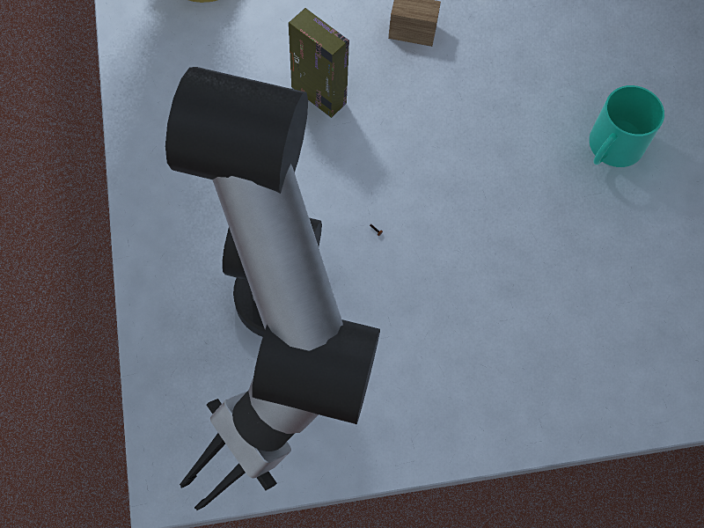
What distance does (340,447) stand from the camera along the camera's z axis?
4.299 feet

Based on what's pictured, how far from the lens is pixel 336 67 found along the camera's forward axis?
1.41 metres

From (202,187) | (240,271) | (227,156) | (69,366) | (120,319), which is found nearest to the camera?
(227,156)

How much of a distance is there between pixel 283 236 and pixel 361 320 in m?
0.53

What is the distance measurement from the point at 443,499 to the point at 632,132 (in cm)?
88.8

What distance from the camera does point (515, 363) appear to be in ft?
4.48

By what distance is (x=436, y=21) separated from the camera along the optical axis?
5.006ft

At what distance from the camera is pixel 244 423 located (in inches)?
38.20

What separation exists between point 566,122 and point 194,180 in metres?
0.60

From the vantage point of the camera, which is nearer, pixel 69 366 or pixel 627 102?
pixel 627 102

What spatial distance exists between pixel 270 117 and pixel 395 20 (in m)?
0.78

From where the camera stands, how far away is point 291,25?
138.8 cm

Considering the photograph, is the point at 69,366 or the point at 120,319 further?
the point at 69,366

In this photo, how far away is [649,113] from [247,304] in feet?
2.26

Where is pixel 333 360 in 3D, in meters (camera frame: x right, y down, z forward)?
(-0.017, 0.091, 0.897)

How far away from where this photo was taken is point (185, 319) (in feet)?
4.52

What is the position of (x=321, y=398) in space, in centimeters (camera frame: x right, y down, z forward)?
(-2.9, 12.8, 90.4)

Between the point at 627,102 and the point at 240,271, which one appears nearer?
the point at 240,271

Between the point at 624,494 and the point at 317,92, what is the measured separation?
1114 millimetres

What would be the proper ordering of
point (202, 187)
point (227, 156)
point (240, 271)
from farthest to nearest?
point (202, 187) > point (240, 271) > point (227, 156)

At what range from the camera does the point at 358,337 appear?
0.91m

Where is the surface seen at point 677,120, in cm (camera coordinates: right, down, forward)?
(52.7, -23.3, 153.9)

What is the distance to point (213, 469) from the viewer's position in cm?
129.3
